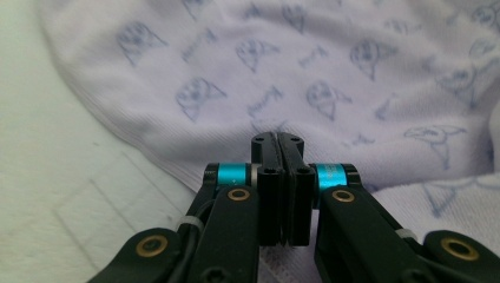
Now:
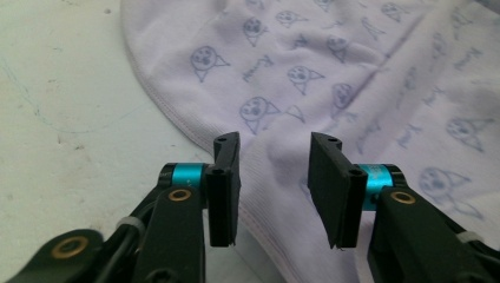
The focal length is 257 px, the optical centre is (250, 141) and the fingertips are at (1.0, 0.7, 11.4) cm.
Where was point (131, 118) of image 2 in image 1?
[45, 115]
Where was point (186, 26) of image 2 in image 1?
[117, 2]
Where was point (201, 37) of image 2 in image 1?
[131, 12]
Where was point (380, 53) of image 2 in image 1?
[345, 19]
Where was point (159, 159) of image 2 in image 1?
[79, 162]
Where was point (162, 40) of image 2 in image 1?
[84, 20]
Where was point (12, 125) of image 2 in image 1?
out of view
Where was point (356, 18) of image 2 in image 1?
out of view
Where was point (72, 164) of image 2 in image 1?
out of view
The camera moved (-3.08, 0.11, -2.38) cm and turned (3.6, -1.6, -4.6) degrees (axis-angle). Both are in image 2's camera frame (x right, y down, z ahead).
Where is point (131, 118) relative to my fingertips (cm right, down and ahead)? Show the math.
In image 1: (45, 115)
Lens distortion: small
Without the rotation = (45, 115) rotated by (-3.6, 1.6, 4.6) degrees = (60, 116)
Parallax in x = 60 − 131 = -71 px
Pixels from centre = 60 − 250 = -190 px
Depth = (focal length × move right − pixels from centre × move ahead) ÷ parallax = (257 × (-3.08) − (-190) × (-2.38)) ÷ (-71) = (-791.56 − 452.2) ÷ (-71) = -1243.76 ÷ (-71) = 17.5 cm
Right of the camera = (x − centre x) × depth ÷ focal length = (131 − 250) × 17.5 ÷ 257 = -8.1 cm
Down from the camera = (y − centre y) × depth ÷ focal length = (118 − 141) × 17.5 ÷ 257 = -1.6 cm
From the fingertips = (right, down, depth) − fingertips = (-8.1, -1.6, 17.5) − (1.0, 0.7, 11.4) = (-9.1, -2.3, 6.1) cm
Is that point where the fingertips would close? no
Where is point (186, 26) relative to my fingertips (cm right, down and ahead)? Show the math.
In image 1: (117, 2)
Lens distortion: small
Without the rotation = (117, 2) rotated by (-3.6, 1.6, 4.6) degrees = (140, 14)
Parallax in x = 140 − 186 = -46 px
Pixels from centre = 140 − 250 = -110 px
Depth = (focal length × move right − pixels from centre × move ahead) ÷ parallax = (257 × (-3.08) − (-110) × (-2.38)) ÷ (-46) = (-791.56 − 261.8) ÷ (-46) = -1053.36 ÷ (-46) = 22.9 cm
Right of the camera = (x − centre x) × depth ÷ focal length = (186 − 250) × 22.9 ÷ 257 = -5.7 cm
Down from the camera = (y − centre y) × depth ÷ focal length = (26 − 141) × 22.9 ÷ 257 = -10.2 cm
From the fingertips = (right, down, depth) − fingertips = (-5.7, -10.2, 22.9) − (1.0, 0.7, 11.4) = (-6.7, -10.9, 11.5) cm
Is that point where the fingertips would close? no
